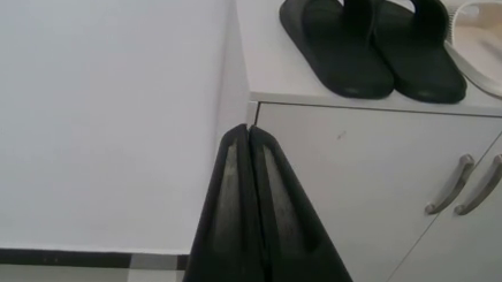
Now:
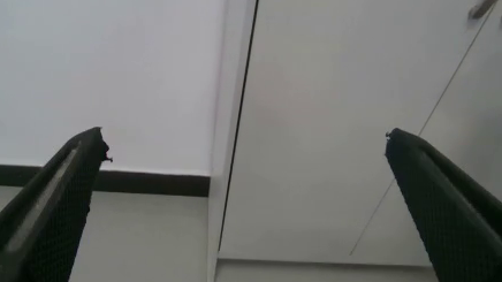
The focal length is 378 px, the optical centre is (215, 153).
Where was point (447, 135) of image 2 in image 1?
[411, 278]
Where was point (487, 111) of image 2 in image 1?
[446, 263]
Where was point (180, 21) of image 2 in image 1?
[173, 139]
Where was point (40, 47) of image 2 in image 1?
[43, 160]
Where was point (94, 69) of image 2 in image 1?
[94, 175]
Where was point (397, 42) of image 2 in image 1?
[364, 228]
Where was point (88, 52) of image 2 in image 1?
[87, 163]
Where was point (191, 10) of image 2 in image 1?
[184, 132]
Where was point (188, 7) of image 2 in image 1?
[180, 129]
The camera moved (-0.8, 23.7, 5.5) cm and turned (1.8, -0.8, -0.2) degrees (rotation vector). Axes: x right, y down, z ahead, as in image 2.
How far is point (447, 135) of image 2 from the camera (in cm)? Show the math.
Match in image 1: (411, 278)
Lens distortion: small
With the camera's turn undone = (411, 278) rotated by (-1.8, 0.8, 0.2) degrees = (420, 293)
Parallax in y = 293 - 135 = 158 px
Pixels from centre = 293 - 153 = 140 px
Depth = (focal length * move down - pixels from centre * move ahead) / parallax = (378 * 23.7 - 140 * 5.5) / 158 = (8958.6 - 770) / 158 = 8188.6 / 158 = 51.8 cm
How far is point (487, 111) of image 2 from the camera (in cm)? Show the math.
Match in image 1: (446, 263)
Lens distortion: too large to triangulate
Depth ≈ 48.7 cm
